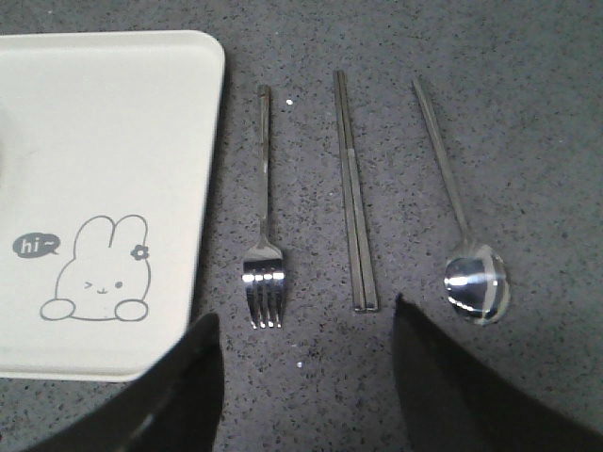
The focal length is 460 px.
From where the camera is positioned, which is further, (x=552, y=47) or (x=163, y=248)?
(x=552, y=47)

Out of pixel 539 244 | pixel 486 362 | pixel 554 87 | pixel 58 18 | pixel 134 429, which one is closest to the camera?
pixel 134 429

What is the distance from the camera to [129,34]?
0.372 metres

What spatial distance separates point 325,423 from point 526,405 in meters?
0.197

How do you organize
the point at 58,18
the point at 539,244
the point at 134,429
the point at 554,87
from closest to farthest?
1. the point at 134,429
2. the point at 539,244
3. the point at 554,87
4. the point at 58,18

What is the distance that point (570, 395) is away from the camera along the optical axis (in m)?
0.246

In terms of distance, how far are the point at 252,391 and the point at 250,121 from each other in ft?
0.617

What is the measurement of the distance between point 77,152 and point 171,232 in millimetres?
102

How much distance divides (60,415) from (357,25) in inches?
13.45

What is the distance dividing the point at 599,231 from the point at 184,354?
0.284 meters

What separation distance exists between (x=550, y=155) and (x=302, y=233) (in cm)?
17.3

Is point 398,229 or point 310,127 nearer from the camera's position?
point 398,229

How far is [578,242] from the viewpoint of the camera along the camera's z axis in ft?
0.929

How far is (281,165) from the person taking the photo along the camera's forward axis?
1.063 ft

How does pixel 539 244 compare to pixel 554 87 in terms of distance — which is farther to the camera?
pixel 554 87

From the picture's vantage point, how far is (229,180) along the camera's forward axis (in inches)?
12.65

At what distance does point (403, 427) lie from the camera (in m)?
0.245

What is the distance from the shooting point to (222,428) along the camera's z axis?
9.89 inches

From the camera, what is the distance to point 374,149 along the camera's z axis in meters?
0.325

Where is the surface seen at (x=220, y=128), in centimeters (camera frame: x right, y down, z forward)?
(-5.7, -6.4, 34.2)

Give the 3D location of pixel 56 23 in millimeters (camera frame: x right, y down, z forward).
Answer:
(-209, -166, 404)

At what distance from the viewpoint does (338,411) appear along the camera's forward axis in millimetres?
251

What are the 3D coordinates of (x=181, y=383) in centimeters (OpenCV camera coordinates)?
(-2.0, 2.9, 8.1)
